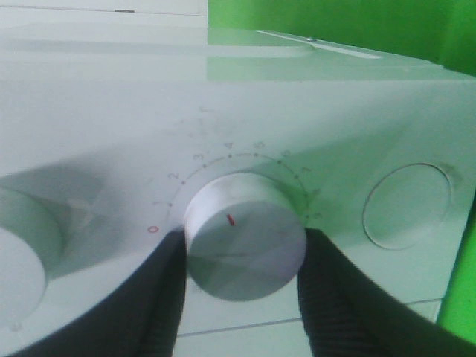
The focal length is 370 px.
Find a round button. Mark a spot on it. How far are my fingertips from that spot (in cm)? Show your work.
Where the fingertips would meet: at (238, 261), depth ~ 12.0 cm
Round button: at (407, 206), depth ~ 13.6 cm
Ahead = object depth - fingertip depth = 13.6 - 12.0 = 1.6 cm
Right of the fingertips ~ 6.2 cm
Down from the fingertips ~ -1.6 cm
Total distance = sqrt(ahead**2 + right**2 + down**2) = sqrt(1.6**2 + 6.2**2 + (-1.6)**2) = 6.6 cm
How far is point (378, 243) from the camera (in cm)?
14.1
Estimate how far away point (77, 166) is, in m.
0.106
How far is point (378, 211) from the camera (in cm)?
13.4
